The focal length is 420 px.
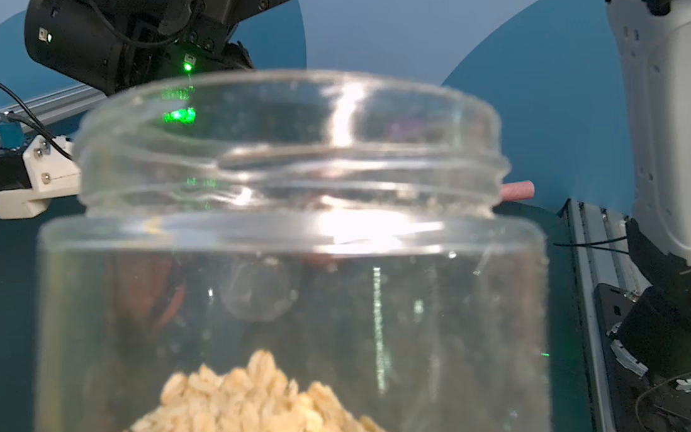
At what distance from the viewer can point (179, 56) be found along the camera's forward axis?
9.37 inches

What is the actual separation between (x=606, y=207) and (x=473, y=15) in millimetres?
340

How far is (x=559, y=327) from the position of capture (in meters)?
0.499

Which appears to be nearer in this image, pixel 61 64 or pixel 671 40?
pixel 61 64

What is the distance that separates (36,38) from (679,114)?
39.4 cm

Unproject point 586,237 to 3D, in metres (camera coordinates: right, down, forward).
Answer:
(0.327, 0.026, 0.651)

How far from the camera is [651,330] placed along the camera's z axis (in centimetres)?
41.5

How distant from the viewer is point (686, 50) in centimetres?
27.0

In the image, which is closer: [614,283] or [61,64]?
[61,64]

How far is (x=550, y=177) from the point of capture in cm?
71.2

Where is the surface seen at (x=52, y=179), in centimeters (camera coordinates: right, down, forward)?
(-19.9, -2.3, 25.9)

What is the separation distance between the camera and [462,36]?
64.4cm

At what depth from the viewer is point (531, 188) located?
0.713 meters

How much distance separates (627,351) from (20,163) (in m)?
0.546

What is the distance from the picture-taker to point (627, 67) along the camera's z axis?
306mm

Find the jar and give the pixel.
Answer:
[292,250]

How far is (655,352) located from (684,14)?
271mm

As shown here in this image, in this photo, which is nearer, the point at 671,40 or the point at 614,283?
the point at 671,40
